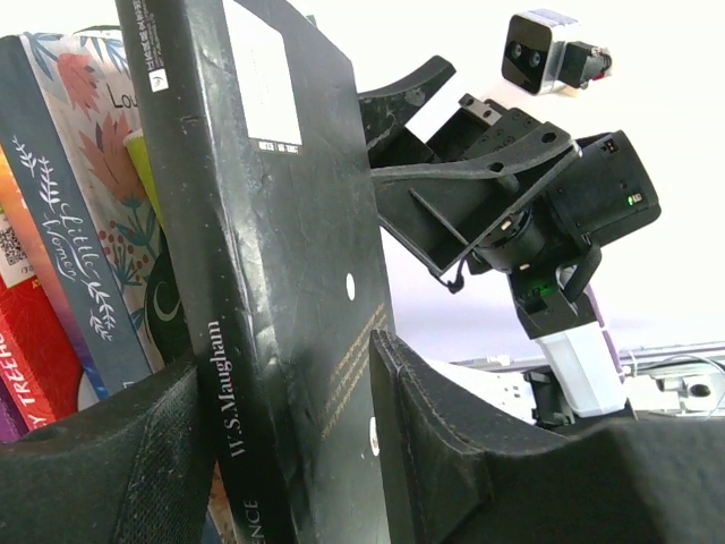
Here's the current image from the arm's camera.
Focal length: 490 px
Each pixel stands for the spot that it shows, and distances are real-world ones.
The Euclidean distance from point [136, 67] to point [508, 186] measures 21 cm.
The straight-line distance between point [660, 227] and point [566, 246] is 48 cm.
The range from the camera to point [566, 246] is 39 cm.
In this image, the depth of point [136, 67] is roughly 10 cm.
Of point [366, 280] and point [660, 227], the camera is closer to point [366, 280].
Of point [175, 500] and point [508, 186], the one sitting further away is point [508, 186].
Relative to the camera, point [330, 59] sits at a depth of 20 cm.
